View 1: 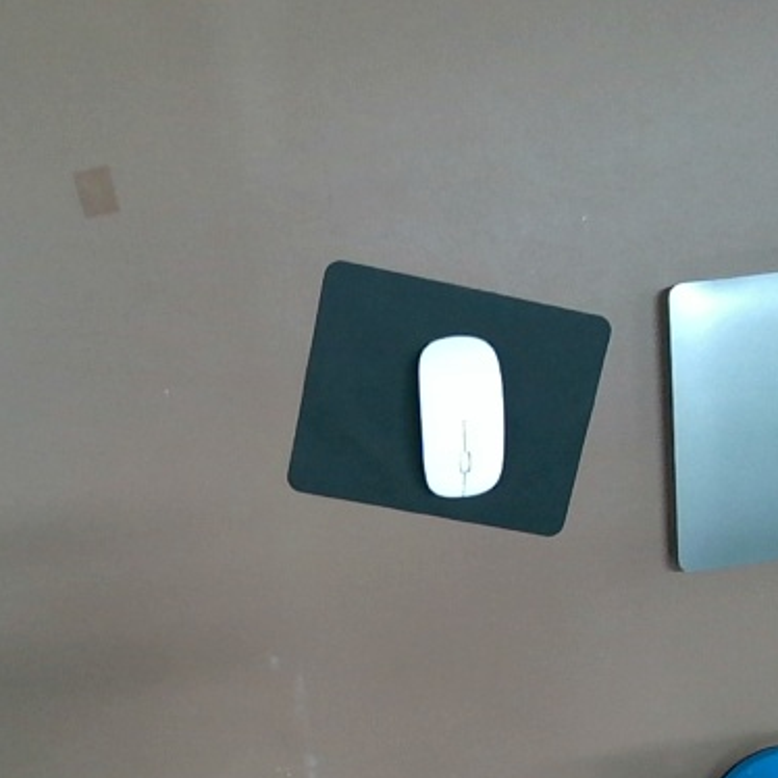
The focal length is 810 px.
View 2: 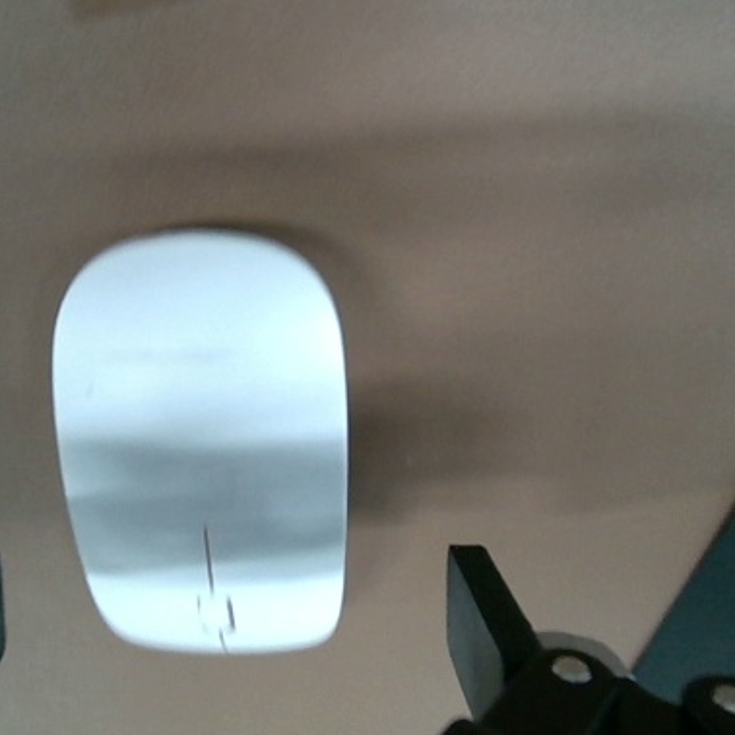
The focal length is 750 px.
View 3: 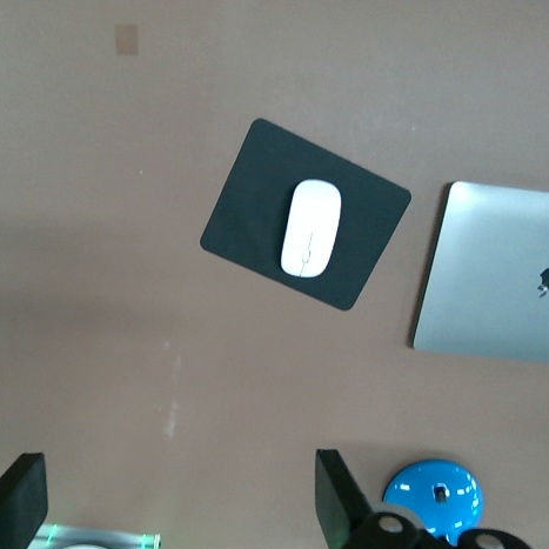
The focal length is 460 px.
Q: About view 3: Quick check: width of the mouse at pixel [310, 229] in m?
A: 0.058 meters.
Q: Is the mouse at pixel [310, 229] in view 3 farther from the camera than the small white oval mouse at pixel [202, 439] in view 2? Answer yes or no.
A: Yes.
